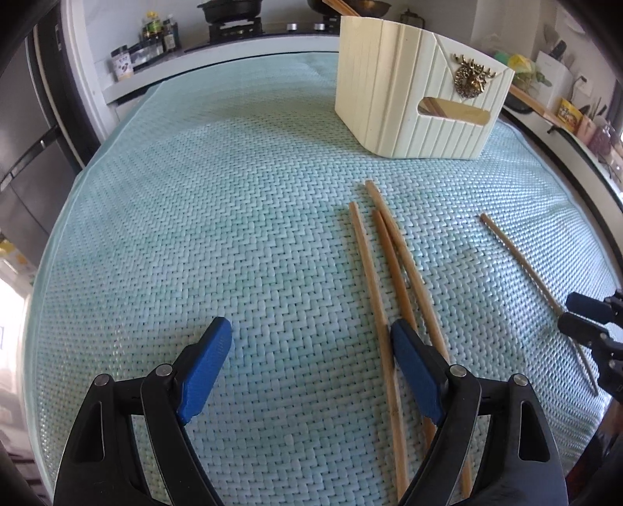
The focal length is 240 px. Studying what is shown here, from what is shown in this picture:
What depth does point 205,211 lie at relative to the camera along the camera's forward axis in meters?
0.162

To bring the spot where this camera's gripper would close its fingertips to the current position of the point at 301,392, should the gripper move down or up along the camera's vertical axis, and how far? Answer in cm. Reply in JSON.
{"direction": "down", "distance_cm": 3.0}

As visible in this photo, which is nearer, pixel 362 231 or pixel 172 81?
pixel 362 231

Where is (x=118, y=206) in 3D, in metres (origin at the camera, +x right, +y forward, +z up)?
(-0.177, 0.169, 0.047)

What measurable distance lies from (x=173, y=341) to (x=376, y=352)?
11.0cm

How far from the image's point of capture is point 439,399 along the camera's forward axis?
0.198 feet

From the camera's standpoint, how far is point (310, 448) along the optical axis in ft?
0.281

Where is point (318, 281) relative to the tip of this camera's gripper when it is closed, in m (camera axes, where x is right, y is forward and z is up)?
(0.005, 0.003, 0.021)

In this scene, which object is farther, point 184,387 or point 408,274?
point 408,274

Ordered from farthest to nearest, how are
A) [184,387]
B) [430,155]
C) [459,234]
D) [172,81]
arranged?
[172,81] → [430,155] → [459,234] → [184,387]

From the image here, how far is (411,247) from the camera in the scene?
146mm

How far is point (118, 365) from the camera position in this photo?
0.100 meters

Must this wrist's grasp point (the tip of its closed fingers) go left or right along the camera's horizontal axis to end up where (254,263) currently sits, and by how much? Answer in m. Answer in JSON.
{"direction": "left", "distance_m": 0.032}

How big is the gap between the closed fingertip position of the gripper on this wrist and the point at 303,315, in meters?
0.009

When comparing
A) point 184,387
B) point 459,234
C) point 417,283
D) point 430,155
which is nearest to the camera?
point 184,387

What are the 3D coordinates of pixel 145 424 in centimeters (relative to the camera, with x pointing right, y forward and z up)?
(-9.0, 8.4, -9.1)

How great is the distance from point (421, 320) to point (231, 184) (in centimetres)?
16.4

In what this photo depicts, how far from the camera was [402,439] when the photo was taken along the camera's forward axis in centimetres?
8.5

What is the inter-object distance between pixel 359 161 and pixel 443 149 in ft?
0.302

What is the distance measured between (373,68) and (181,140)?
0.691ft

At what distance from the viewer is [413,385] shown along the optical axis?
8.2 cm

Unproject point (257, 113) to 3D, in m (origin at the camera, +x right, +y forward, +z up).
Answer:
(-0.062, 0.247, 0.174)

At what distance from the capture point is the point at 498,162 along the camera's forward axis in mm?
220

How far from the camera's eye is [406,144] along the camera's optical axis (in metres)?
0.184

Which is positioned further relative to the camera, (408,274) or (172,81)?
(172,81)

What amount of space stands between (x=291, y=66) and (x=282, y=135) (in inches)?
13.08

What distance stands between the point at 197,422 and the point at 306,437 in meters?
0.055
